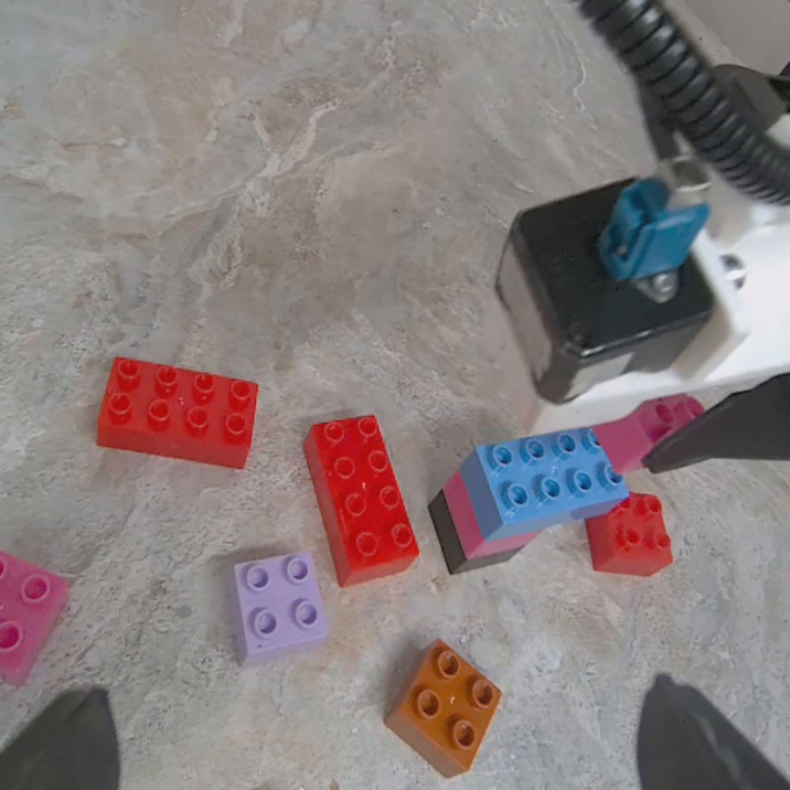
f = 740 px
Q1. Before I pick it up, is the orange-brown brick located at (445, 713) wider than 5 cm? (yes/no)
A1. no

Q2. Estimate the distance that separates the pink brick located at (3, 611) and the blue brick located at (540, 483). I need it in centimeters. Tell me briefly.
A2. That's roughly 19.6 cm.

